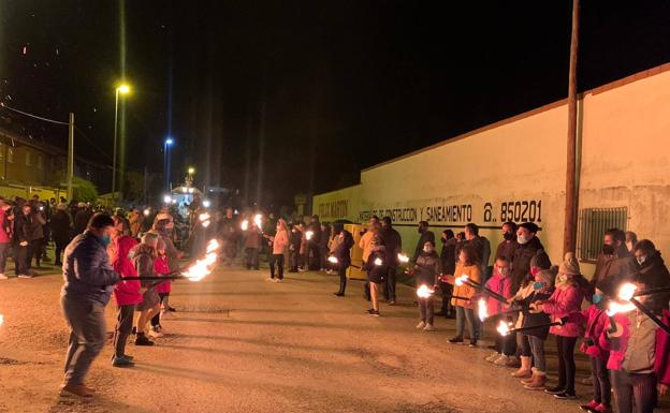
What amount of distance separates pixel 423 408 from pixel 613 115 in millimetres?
7460

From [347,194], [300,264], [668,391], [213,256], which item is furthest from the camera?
[347,194]

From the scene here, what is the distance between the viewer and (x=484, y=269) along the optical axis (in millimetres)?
10539

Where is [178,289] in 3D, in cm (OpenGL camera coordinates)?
(-375, -199, -1448)

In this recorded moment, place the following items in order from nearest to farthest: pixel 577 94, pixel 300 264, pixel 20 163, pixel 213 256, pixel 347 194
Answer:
pixel 213 256
pixel 577 94
pixel 300 264
pixel 347 194
pixel 20 163

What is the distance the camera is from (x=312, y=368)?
24.9 feet

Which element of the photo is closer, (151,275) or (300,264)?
(151,275)

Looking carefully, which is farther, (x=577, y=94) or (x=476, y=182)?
(x=476, y=182)

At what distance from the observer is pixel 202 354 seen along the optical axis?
8.03m

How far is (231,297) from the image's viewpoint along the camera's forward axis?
13.3 metres

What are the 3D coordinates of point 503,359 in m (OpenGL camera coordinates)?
(2.33, -2.13, -8.35)

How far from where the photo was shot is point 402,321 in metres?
11.3

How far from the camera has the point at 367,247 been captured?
12969mm

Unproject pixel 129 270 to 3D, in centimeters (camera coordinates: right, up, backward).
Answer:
(-265, -83, -776)

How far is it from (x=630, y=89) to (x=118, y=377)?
9.46 m

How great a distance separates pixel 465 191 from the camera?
57.5 ft

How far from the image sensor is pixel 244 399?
618cm

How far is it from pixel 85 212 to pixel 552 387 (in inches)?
584

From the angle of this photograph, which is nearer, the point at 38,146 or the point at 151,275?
the point at 151,275

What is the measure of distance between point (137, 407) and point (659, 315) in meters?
5.04

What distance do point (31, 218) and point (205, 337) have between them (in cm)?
888

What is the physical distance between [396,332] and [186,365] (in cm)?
401

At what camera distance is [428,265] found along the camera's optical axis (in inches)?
446
